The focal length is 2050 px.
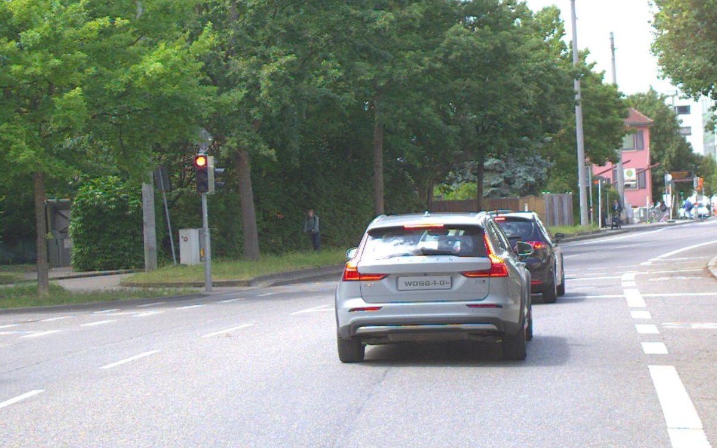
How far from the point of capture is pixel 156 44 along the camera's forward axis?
1725 inches

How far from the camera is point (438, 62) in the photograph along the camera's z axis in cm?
6527

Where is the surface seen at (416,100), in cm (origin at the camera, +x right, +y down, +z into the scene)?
(186, -396, 6583)

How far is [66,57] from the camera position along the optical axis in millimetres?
41025

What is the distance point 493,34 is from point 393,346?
47.2 meters

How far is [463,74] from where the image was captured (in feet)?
226

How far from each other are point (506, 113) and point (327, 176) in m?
8.10

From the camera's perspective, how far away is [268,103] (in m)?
52.9

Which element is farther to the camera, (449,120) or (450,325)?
(449,120)

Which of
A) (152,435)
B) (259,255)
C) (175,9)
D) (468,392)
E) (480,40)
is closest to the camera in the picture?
(152,435)

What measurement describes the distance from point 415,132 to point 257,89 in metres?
23.7

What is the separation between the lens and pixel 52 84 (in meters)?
46.8

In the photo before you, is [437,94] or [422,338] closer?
[422,338]

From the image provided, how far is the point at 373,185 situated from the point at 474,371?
186 ft

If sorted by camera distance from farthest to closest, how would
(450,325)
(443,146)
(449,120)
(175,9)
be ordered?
(443,146) > (449,120) > (175,9) > (450,325)

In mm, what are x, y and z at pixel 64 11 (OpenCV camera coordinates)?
(-5996, -4310, 41645)

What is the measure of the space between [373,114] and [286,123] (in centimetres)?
1146

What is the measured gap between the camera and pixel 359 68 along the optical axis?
64618mm

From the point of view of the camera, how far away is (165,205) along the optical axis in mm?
55136

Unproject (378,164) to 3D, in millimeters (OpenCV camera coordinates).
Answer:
(727, -2188, 75665)

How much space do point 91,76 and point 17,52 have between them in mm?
3196

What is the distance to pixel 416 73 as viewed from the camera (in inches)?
2556

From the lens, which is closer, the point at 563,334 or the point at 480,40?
the point at 563,334
